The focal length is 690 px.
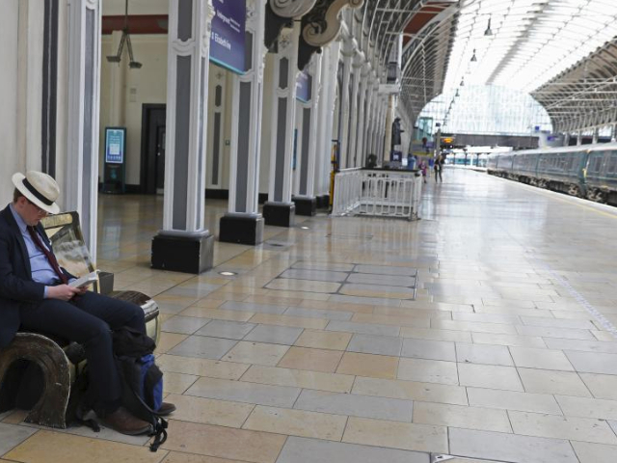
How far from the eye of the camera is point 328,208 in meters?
17.8

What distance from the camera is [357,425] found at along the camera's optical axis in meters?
3.70

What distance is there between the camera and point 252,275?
8157mm

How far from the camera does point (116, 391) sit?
11.1 ft

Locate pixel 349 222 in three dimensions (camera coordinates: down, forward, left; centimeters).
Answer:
(-20, 1493, -88)

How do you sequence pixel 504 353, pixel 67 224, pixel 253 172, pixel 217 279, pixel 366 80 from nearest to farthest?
pixel 67 224 < pixel 504 353 < pixel 217 279 < pixel 253 172 < pixel 366 80

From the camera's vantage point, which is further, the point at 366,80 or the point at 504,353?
the point at 366,80

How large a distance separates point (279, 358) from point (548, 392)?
1.79 meters

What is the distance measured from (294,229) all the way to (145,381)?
984cm

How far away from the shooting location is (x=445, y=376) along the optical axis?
464 centimetres

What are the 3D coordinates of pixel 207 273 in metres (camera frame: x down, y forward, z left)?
(0.49, 8.10, 1.19)

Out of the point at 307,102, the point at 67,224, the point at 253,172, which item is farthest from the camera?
the point at 307,102

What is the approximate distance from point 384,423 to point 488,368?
1403 mm

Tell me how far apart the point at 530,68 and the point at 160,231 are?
71.8 m

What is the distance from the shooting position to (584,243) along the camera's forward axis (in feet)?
42.1

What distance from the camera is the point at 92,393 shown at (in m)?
3.43

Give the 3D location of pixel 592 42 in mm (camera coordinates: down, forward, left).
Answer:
(-14023, 51894, -21110)

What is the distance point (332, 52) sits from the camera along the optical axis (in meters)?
17.7

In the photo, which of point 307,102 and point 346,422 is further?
point 307,102

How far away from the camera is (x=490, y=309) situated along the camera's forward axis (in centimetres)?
689

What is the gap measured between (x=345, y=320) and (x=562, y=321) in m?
2.06

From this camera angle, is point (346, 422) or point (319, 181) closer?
point (346, 422)

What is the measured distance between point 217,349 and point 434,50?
2016 inches
